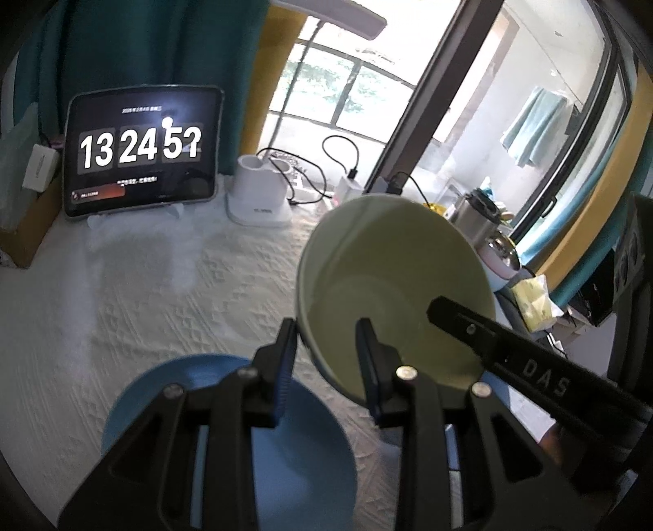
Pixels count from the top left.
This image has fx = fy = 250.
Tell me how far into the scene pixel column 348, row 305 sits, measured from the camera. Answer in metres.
0.159
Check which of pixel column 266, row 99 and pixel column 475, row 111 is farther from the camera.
pixel column 475, row 111
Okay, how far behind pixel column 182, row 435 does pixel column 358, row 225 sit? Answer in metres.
0.094
